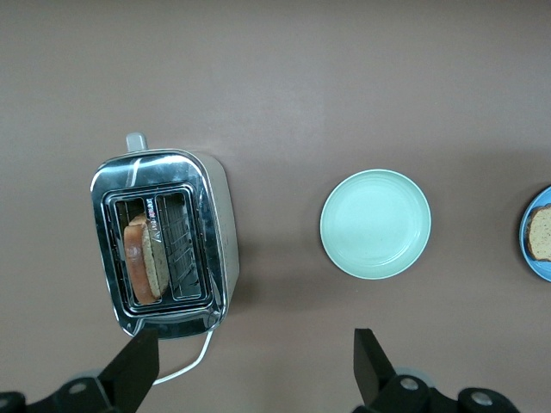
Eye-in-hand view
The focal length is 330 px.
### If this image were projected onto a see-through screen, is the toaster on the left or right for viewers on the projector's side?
left

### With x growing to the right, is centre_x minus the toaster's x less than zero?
no

